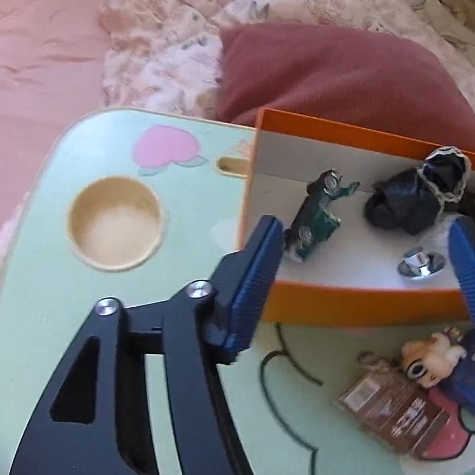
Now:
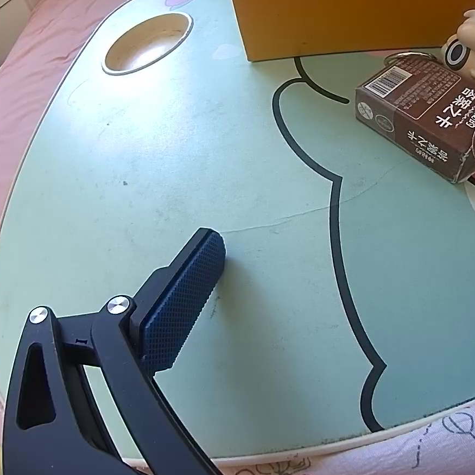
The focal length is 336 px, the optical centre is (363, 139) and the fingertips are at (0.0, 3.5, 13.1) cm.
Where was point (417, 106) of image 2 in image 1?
[380, 418]
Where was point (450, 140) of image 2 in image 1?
[399, 442]
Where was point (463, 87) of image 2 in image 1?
[414, 398]
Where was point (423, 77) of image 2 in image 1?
[388, 390]
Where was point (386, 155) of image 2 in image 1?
[353, 437]
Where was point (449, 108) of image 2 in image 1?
[402, 419]
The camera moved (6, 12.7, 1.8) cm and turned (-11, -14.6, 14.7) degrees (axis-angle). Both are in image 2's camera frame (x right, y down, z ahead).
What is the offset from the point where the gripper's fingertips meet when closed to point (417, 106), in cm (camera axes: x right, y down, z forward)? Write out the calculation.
Same point in image 1: (380, 418)
Lens distortion: too large to triangulate
Estimated depth ≈ 13.2 cm
Right of the camera = (x - centre x) · depth / focal length = (417 - 363) · 13.2 / 336 = 2.1 cm
Down from the camera = (y - centre y) · depth / focal length = (106 - 139) · 13.2 / 336 = -1.3 cm
Offset = (right, down, depth) - fingertips = (2.1, -1.3, 13.2) - (0.0, 3.5, 13.1) = (2.1, -4.8, 0.1) cm
Would closing now pinch that exact spot? no
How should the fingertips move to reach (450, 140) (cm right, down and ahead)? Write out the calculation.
Same point in image 1: (399, 442)
Lens distortion: too large to triangulate
Estimated depth ≈ 12.0 cm
Right of the camera = (x - centre x) · depth / focal length = (450 - 363) · 12.0 / 336 = 3.1 cm
Down from the camera = (y - centre y) · depth / focal length = (140 - 139) · 12.0 / 336 = 0.0 cm
Offset = (right, down, depth) - fingertips = (3.1, 0.0, 12.0) - (0.0, 3.5, 13.1) = (3.1, -3.5, -1.1) cm
Would closing now pinch that exact spot? no
